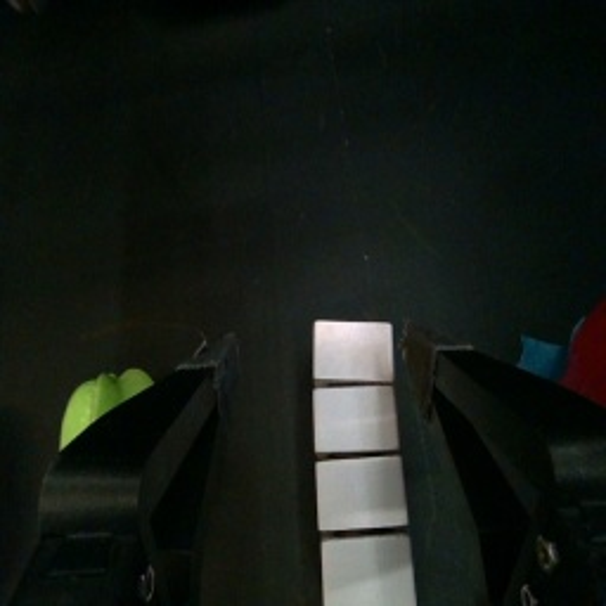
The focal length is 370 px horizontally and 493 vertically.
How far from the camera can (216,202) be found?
0.756 feet

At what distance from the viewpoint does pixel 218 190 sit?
9.17 inches

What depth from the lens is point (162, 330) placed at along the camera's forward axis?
0.682ft

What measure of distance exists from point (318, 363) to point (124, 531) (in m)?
0.10

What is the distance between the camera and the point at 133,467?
72 millimetres

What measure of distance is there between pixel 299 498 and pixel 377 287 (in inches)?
3.65

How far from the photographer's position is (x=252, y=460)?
0.18 metres

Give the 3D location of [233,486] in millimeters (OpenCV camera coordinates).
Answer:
(-35, 68, 181)

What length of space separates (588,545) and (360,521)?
0.09 metres

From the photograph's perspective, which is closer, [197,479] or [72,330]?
[197,479]

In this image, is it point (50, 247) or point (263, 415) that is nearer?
point (263, 415)

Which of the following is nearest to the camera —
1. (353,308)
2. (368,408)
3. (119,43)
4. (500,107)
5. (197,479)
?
(197,479)

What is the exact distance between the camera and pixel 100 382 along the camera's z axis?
163mm

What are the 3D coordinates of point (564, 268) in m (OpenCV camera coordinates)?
(0.144, -0.013, 0.204)

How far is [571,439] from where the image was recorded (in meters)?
0.07

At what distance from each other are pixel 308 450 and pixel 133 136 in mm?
194

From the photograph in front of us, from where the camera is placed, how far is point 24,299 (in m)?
0.22

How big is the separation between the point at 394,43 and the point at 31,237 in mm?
258

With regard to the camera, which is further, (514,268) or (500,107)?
(500,107)

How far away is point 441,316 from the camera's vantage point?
20.0 centimetres

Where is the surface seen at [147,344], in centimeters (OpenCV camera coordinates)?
(-8.7, 1.8, 20.6)

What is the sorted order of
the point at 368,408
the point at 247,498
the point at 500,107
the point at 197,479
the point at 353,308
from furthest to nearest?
the point at 500,107 → the point at 353,308 → the point at 247,498 → the point at 368,408 → the point at 197,479

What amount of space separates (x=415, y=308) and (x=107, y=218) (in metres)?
0.19
